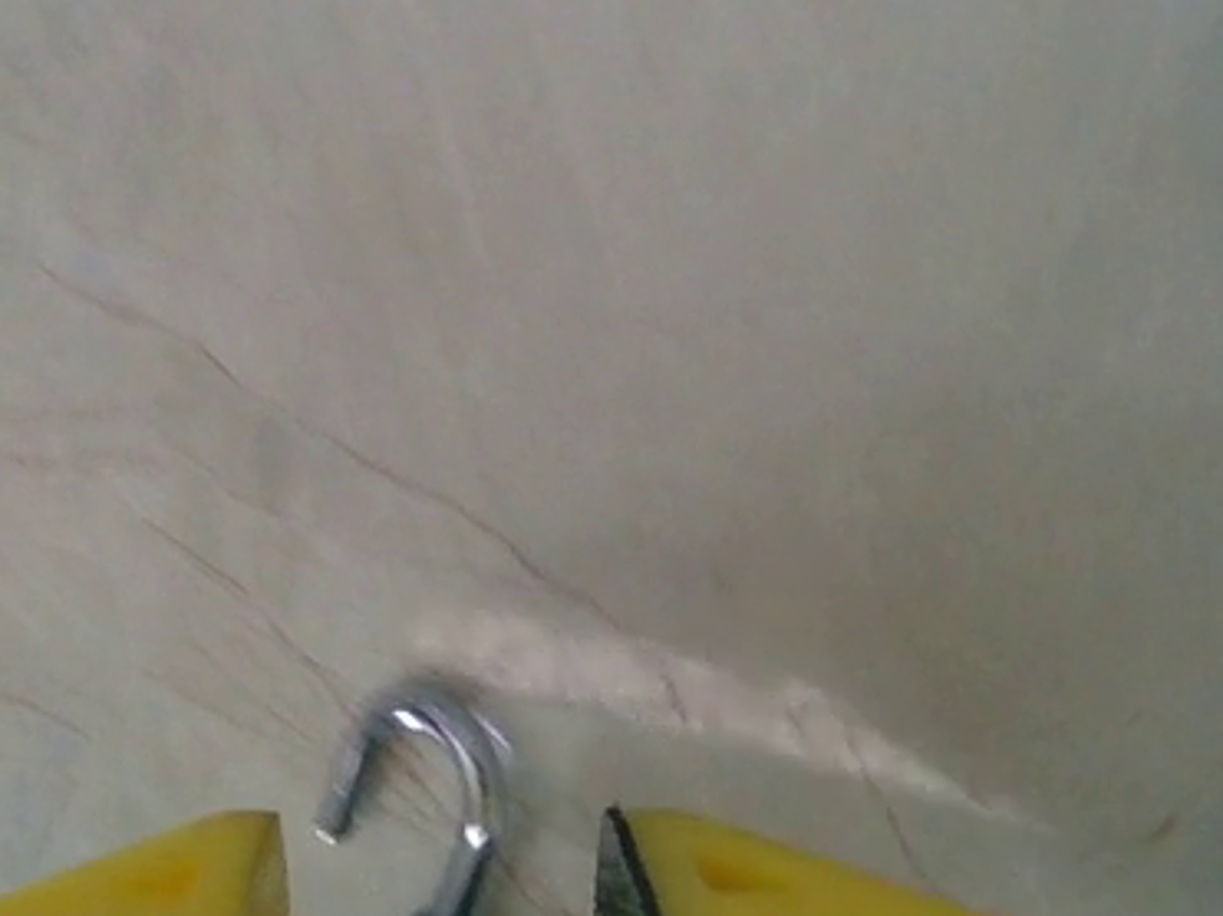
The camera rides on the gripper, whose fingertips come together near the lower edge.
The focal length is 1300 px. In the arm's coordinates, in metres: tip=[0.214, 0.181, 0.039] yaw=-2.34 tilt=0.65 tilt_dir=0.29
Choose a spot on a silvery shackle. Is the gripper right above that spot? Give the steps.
Silvery shackle: at (430, 775)
Going straight down, the gripper lands at: (640, 719)
Gap right in the picture: about -0.024 m
Gap up in the picture: about -0.012 m
Picture right, in the arm's axes = (cos(yaw), sin(yaw)) = (cos(-2.34), sin(-2.34)) = (-0.696, -0.718)
Picture up, in the arm's axes = (-sin(yaw), cos(yaw)) = (0.718, -0.696)
Move = gap right * picture right + gap up * picture up = -0.024 * (-0.696, -0.718) + (-0.012) * (0.718, -0.696) = (0.008, 0.026) m
Goal = tip + move = (0.214, 0.181) + (0.008, 0.026) = (0.222, 0.207) m
Length of the move = sqrt(0.008^2 + 0.026^2) = 0.027 m
Lined up (within 0.02 m)? 0.027 >= 0.02, so no
